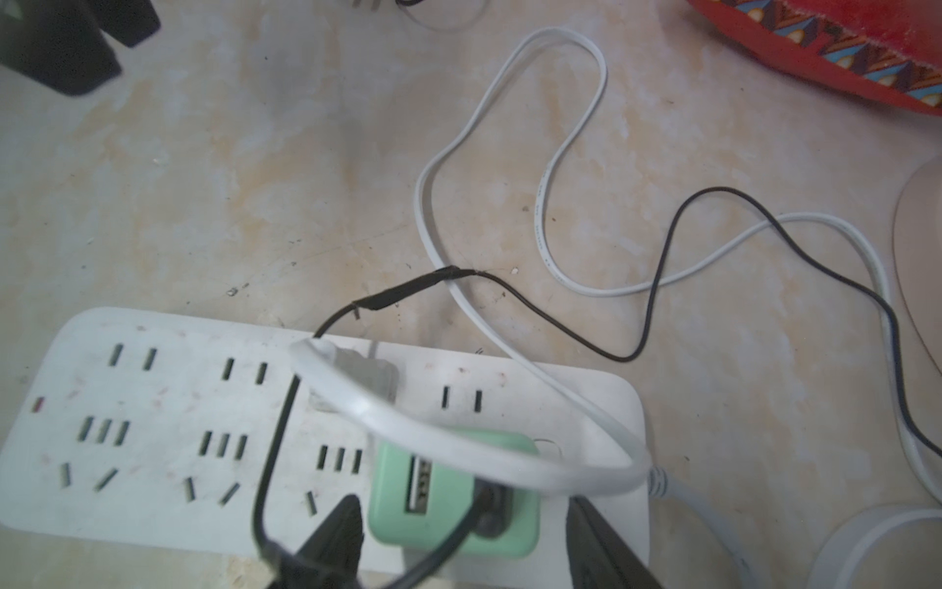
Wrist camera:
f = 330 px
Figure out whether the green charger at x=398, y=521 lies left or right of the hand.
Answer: Left.
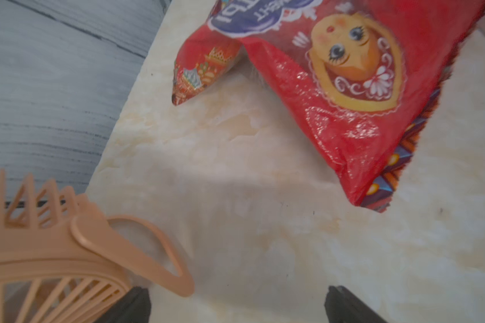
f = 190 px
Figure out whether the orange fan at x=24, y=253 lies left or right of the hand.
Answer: Left.
